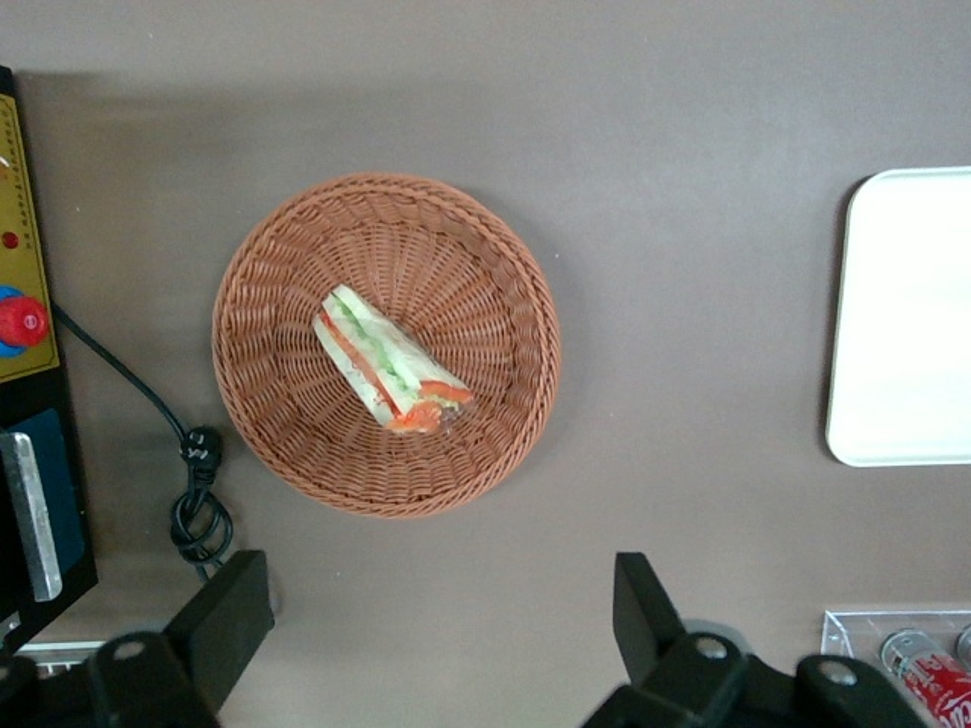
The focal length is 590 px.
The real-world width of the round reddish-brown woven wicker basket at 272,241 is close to 29.2 cm.
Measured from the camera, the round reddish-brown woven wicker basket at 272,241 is 48.2 cm away.
